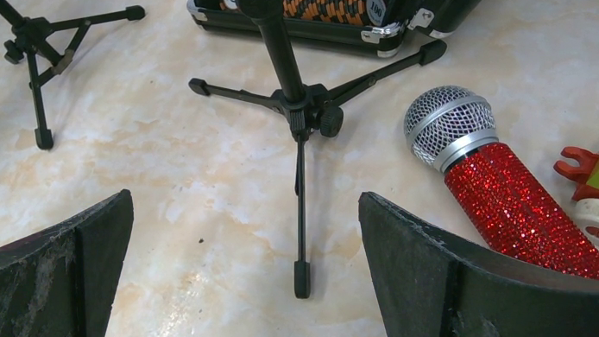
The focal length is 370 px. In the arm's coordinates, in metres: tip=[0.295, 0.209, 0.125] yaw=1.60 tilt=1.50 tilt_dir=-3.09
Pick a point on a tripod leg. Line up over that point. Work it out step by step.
Tripod leg: pixel (302, 269)
Where the gripper would land: (297, 273)
Gap right in the picture ~ 0.003 m
Gap up in the picture ~ 0.002 m
Picture right, in the arm's axes = (cos(yaw), sin(yaw)) = (cos(1.60), sin(1.60)) = (-0.029, 1.000)
Picture up, in the arm's axes = (-sin(yaw), cos(yaw)) = (-1.000, -0.029)
Move = gap right * picture right + gap up * picture up = 0.003 * (-0.029, 1.000) + 0.002 * (-1.000, -0.029) = (-0.002, 0.003) m
New position = tip + move = (0.295, 0.209) + (-0.002, 0.003) = (0.293, 0.212) m
Length of the move = sqrt((-0.002)**2 + 0.003**2) = 0.004 m
Lined up before the move (within 0.02 m)? 0.004 < 0.02, so yes
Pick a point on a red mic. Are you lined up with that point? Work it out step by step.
Red mic: pixel (526, 228)
Where the gripper would land: (297, 273)
Gap right in the picture ~ 0.119 m
Gap up in the picture ~ 0.003 m
Picture right, in the arm's axes = (cos(yaw), sin(yaw)) = (cos(1.60), sin(1.60)) = (-0.029, 1.000)
Picture up, in the arm's axes = (-sin(yaw), cos(yaw)) = (-1.000, -0.029)
Move = gap right * picture right + gap up * picture up = 0.119 * (-0.029, 1.000) + 0.003 * (-1.000, -0.029) = (-0.006, 0.119) m
New position = tip + move = (0.295, 0.209) + (-0.006, 0.119) = (0.289, 0.328) m
Length of the move = sqrt((-0.006)**2 + 0.119**2) = 0.119 m
Lined up (within 0.02 m)? 0.119 >= 0.02, so no
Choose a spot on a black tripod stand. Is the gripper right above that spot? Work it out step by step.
Black tripod stand: pixel (307, 103)
Where the gripper would land: (297, 273)
Gap right in the picture ~ 0.022 m
Gap up in the picture ~ 0.102 m
Picture right, in the arm's axes = (cos(yaw), sin(yaw)) = (cos(1.60), sin(1.60)) = (-0.029, 1.000)
Picture up, in the arm's axes = (-sin(yaw), cos(yaw)) = (-1.000, -0.029)
Move = gap right * picture right + gap up * picture up = 0.022 * (-0.029, 1.000) + 0.102 * (-1.000, -0.029) = (-0.103, 0.019) m
New position = tip + move = (0.295, 0.209) + (-0.103, 0.019) = (0.192, 0.228) m
Length of the move = sqrt((-0.103)**2 + 0.019**2) = 0.105 m
Lined up (within 0.02 m)? 0.105 >= 0.02, so no
